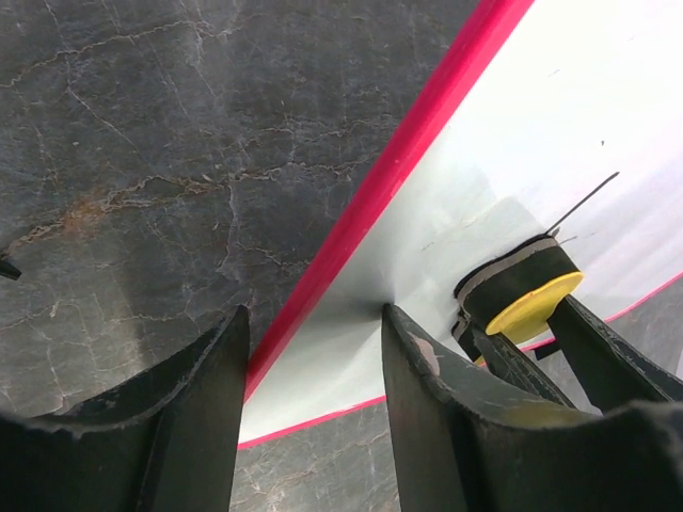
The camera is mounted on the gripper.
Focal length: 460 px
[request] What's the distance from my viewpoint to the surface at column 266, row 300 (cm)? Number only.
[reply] 22.6
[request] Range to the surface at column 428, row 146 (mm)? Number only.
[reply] 91
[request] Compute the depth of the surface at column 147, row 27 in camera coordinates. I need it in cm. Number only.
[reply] 17.0
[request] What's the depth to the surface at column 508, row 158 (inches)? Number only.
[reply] 4.3
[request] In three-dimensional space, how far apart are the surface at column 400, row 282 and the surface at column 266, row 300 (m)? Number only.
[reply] 0.107
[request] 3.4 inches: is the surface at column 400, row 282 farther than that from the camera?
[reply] Yes
